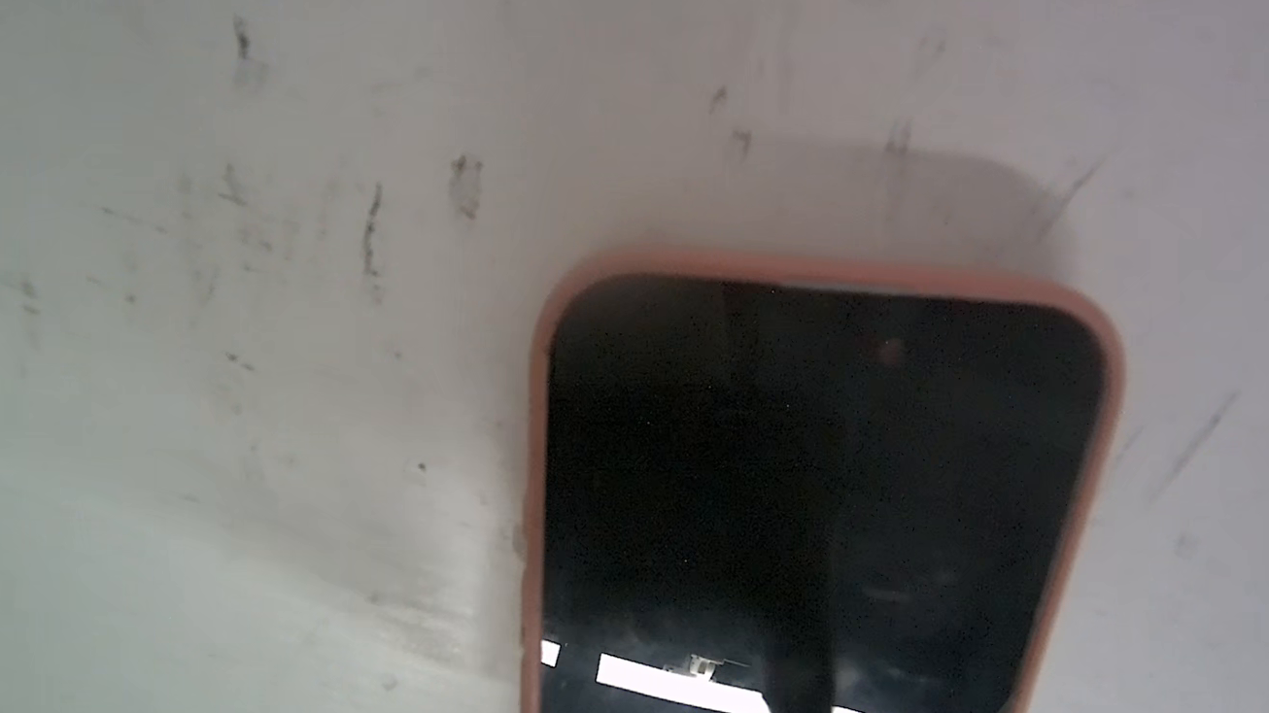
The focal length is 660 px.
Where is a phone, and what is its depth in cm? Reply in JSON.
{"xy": [822, 444], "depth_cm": 8.4}
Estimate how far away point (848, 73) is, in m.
0.081
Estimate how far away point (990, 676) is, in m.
0.095
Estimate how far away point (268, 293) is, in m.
0.090
